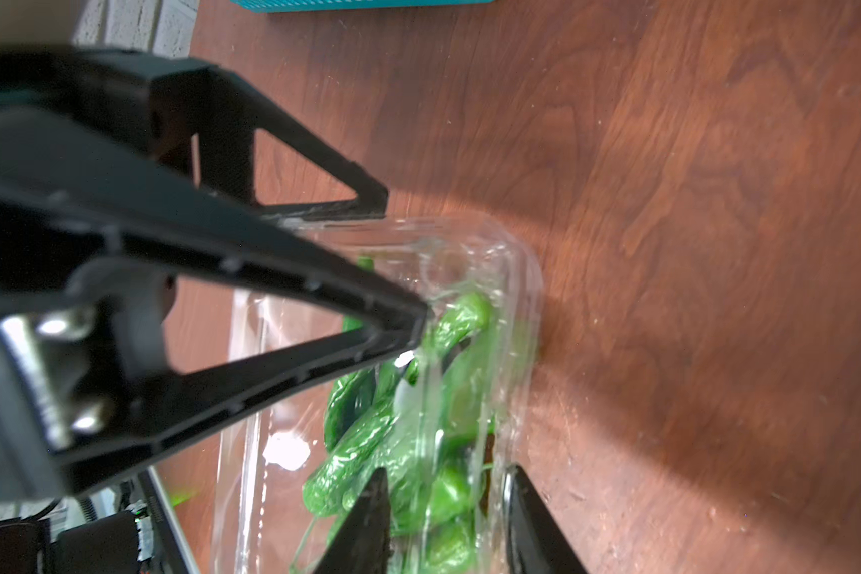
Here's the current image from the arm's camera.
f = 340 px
> How far ahead of your fingertips is the peppers at <371, 437>, counting only the way the gripper faces?
4.4 centimetres.
> Where's the peppers at <371, 437> relative to the claw, left or right?
Left.
